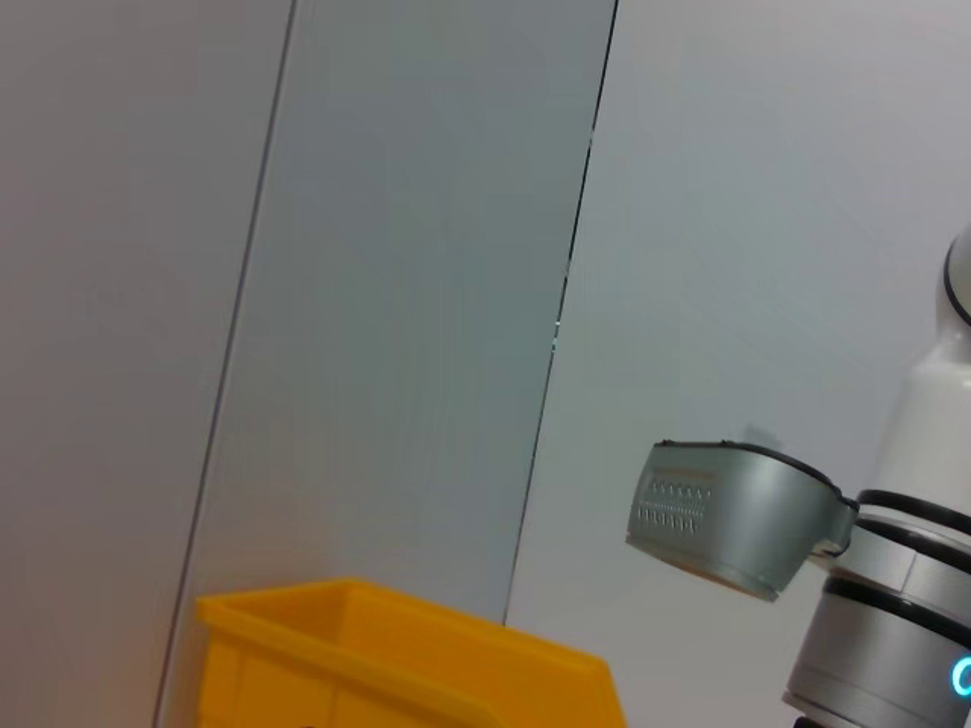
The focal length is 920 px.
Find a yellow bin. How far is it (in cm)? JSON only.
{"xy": [342, 652], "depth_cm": 45.8}
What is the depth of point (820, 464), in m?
0.757
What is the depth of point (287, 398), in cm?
55.5
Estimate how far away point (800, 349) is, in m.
0.773
